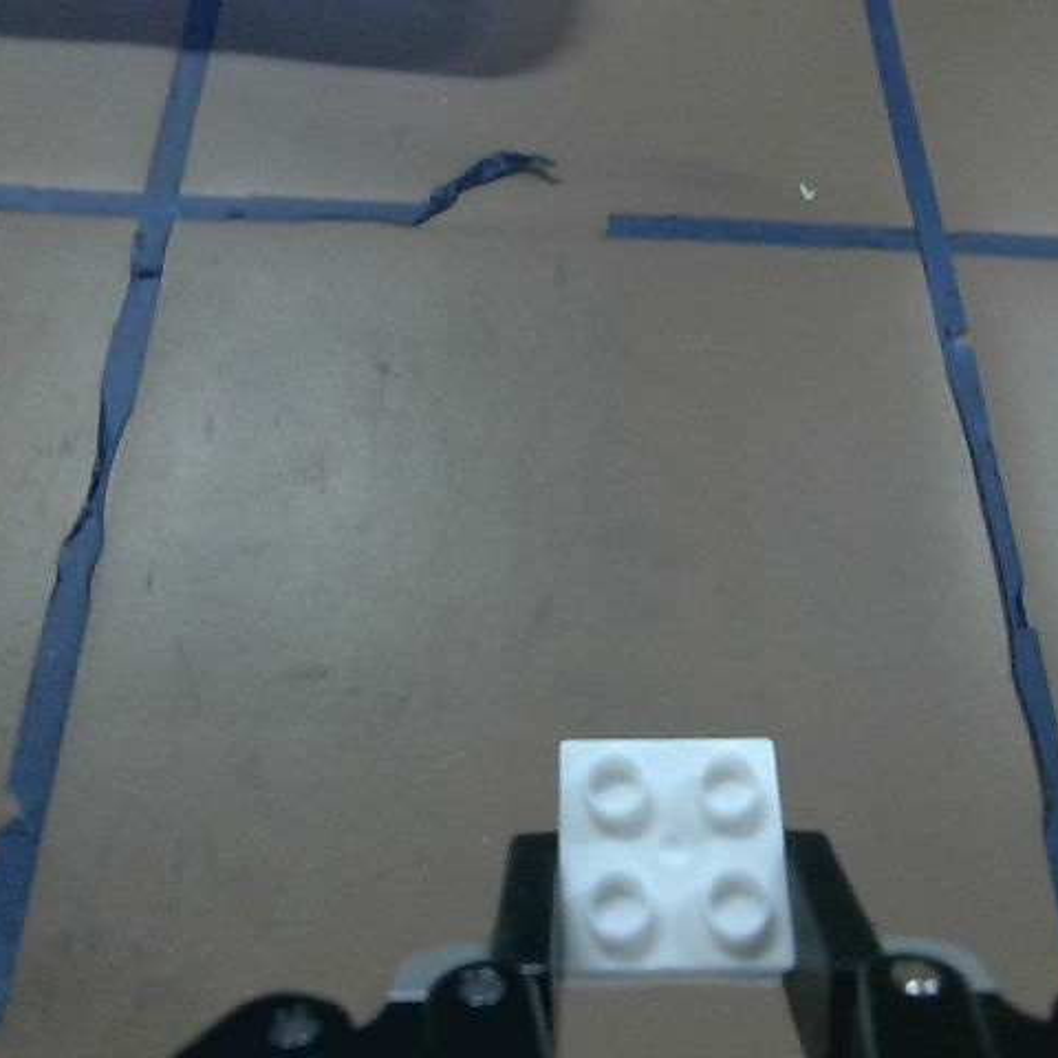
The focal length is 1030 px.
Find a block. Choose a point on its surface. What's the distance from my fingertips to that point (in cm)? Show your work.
Where the fingertips would meet: at (668, 898), depth ~ 16.0 cm
Block: at (673, 887), depth ~ 14.4 cm
Forward = object depth - fingertip depth = 14.4 - 16.0 = -1.6 cm
Right of the fingertips ~ 0.0 cm
Down from the fingertips ~ -0.7 cm
Total distance = sqrt(forward**2 + right**2 + down**2) = sqrt((-1.6)**2 + 0.0**2 + (-0.7)**2) = 1.7 cm
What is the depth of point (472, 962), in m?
0.119
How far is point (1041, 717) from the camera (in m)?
0.261
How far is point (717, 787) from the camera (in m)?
0.150
